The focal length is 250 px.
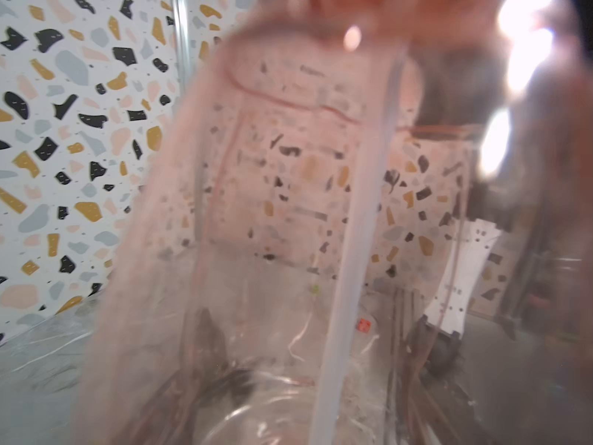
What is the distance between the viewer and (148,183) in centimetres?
48.6

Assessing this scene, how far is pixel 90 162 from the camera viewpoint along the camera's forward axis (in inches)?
23.82

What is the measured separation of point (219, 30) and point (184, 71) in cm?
15.9

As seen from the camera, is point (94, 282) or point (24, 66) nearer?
point (24, 66)

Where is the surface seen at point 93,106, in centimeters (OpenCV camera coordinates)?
(-46.7, -24.9, 59.5)

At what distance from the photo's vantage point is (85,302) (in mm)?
587

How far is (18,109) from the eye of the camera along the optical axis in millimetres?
481

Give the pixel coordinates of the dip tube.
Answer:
(351, 250)

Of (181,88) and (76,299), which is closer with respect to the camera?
(76,299)

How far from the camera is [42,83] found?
50.6 cm

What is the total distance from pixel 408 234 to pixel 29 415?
78.1cm

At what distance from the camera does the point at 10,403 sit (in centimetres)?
39.3

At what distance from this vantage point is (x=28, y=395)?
1.332 ft

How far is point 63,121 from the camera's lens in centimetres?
54.6

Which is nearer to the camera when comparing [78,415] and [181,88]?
[78,415]

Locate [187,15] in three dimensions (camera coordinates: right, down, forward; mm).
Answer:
(-319, -568, 762)

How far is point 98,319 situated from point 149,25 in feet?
2.289

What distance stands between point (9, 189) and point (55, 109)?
17.1 centimetres
